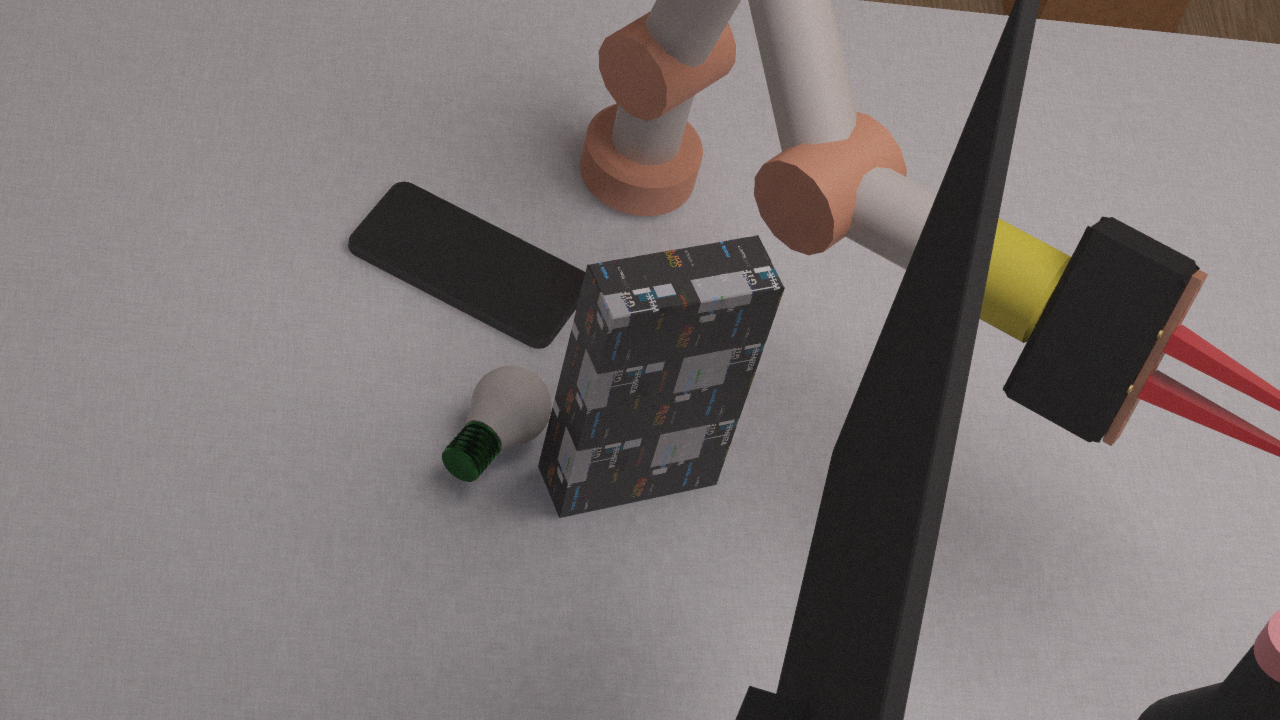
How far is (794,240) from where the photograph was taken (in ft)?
4.353

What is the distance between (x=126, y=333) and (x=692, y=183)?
377mm

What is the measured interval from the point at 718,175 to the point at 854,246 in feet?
0.337

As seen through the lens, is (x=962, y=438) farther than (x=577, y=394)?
Yes

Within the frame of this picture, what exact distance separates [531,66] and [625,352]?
398mm

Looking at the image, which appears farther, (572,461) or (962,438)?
(962,438)

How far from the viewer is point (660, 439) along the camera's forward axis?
4.447 feet

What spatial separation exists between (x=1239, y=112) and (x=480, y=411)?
0.655 meters

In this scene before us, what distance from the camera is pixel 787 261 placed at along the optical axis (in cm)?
154.3

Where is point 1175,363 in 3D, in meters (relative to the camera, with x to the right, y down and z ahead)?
(0.349, 0.002, 1.548)

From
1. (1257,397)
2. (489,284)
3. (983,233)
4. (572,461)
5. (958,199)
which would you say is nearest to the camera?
(983,233)

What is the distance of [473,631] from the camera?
1.328m

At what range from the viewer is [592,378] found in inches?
50.68

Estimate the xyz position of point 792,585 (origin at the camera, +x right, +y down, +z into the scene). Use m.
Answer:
(0.089, 0.131, 1.385)

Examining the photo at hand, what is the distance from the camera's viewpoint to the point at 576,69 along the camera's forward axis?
5.309ft

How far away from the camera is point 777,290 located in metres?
1.277

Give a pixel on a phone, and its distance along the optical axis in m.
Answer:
(469, 264), 1.483 m

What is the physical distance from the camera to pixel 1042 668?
4.527ft
